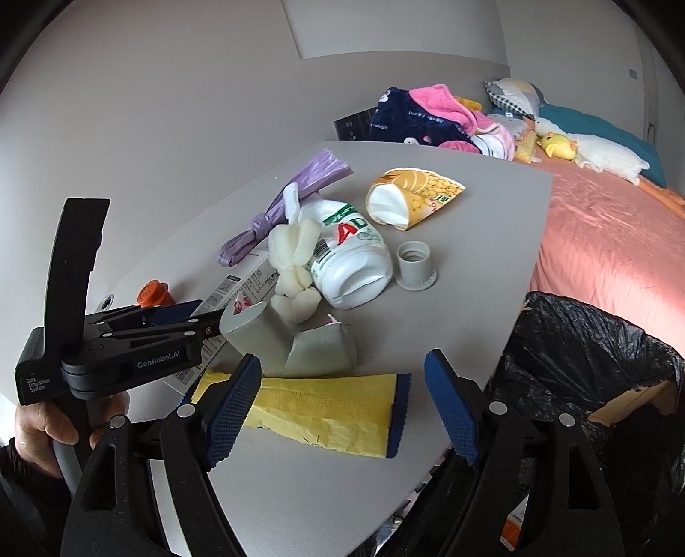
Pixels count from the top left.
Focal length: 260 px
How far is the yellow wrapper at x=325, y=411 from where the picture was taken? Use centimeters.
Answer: 12.2 cm
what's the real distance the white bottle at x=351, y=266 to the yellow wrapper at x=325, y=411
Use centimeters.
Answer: 8.8 cm
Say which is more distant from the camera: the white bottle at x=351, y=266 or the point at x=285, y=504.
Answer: The white bottle at x=351, y=266
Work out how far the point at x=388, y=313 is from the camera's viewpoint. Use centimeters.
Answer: 18.0 cm
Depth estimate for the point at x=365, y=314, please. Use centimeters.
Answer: 18.3 cm
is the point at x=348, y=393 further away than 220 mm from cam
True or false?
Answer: False
